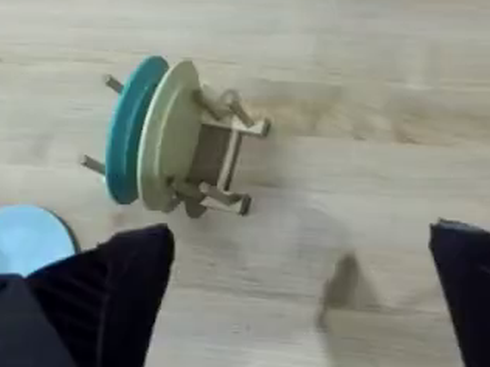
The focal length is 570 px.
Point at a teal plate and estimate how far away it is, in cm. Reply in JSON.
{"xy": [141, 85], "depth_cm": 39.0}
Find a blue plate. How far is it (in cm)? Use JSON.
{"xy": [20, 240], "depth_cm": 50.1}
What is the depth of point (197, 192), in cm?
45.8
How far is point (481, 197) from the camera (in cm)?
44.2
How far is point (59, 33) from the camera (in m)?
0.541
